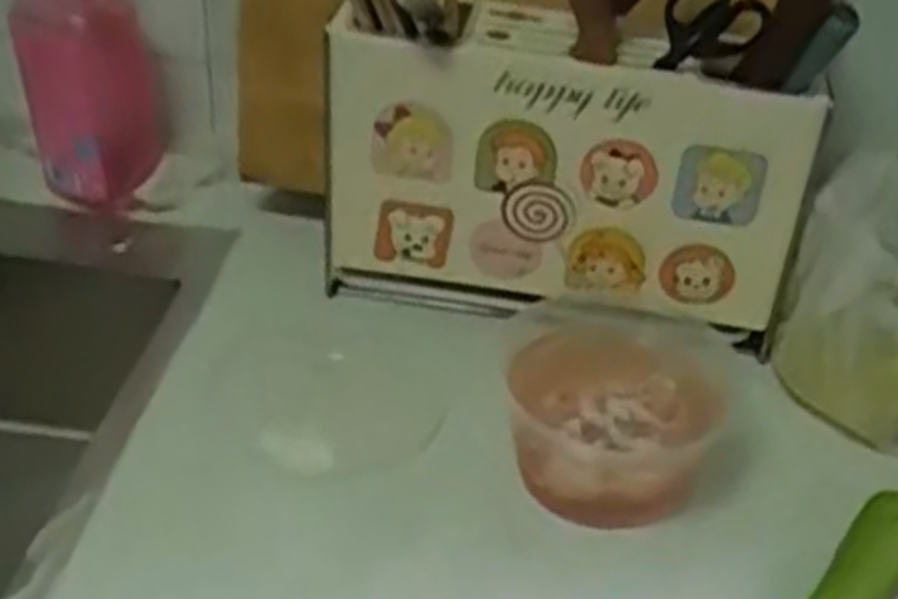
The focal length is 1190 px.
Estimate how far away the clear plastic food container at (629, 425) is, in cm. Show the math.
Edges: (511, 412), (725, 412)
Actual size ≈ 15.1 cm
Size in pixels = 725 - 511 = 214 px
Depth = focal length · actual size / size in pixels = 1190 · 15.1 / 214 = 84.0 cm
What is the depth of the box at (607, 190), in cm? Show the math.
Edges: (324, 111), (811, 175)
Actual size ≈ 38.1 cm
Size in pixels = √((811 - 324)² + (175 - 111)²) = 491 px
Depth = focal length · actual size / size in pixels = 1190 · 38.1 / 491 = 92.3 cm
